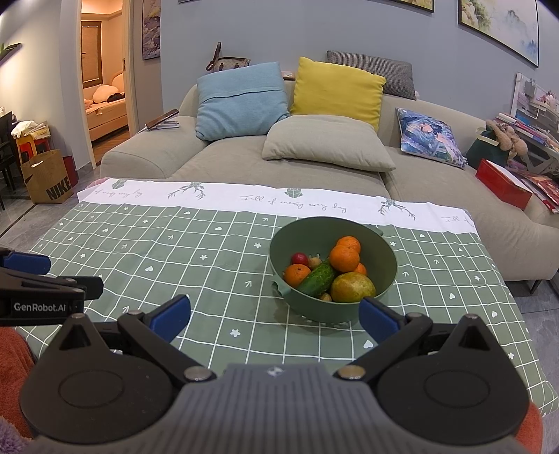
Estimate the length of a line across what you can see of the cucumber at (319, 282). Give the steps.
Real size ~ 3.6 cm
Endpoints: (310, 272), (327, 290)
Size in pixels = sqrt((327 - 310)**2 + (290 - 272)**2) = 25 px
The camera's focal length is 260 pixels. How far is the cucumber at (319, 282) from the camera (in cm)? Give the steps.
Distance = focal length * real size / size in pixels = 260 * 3.6 / 25 = 37.4 cm
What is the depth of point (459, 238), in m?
0.55
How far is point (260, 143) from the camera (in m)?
1.01
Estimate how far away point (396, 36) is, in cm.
105.1
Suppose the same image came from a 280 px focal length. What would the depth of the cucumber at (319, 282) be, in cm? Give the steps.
Distance = focal length * real size / size in pixels = 280 * 3.6 / 25 = 40.3 cm
